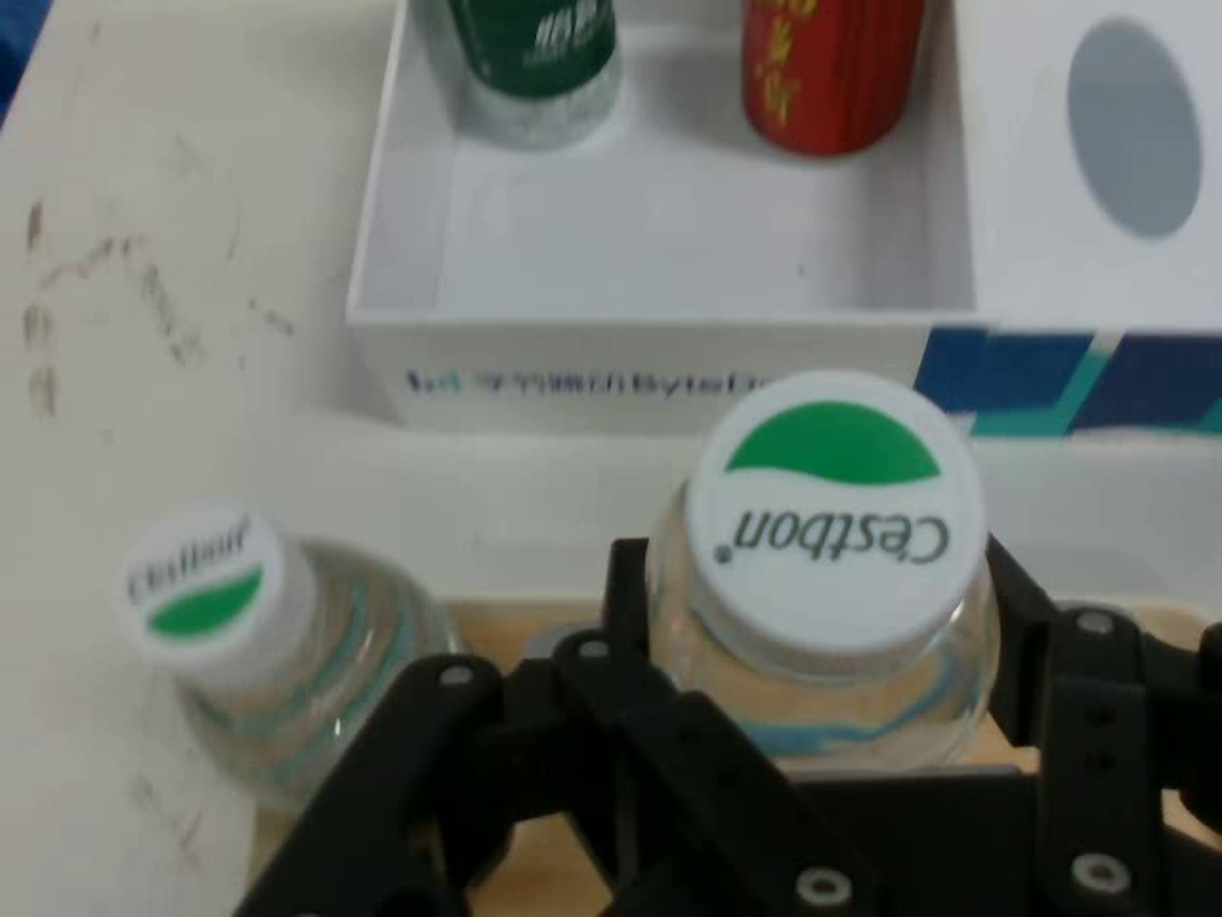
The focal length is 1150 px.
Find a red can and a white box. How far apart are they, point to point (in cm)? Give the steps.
Red can: at (825, 62), depth ≈ 40.8 cm
White box: at (613, 285), depth ≈ 44.8 cm
Gap across the image ≈ 10.4 cm
Depth gap = 44.8 - 40.8 = 4.0 cm
Total distance = √(gap across the image² + depth gap²) = √(10.4² + 4.0²) = 11.1 cm
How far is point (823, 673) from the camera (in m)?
0.145
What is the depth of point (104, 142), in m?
0.507
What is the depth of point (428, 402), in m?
0.407
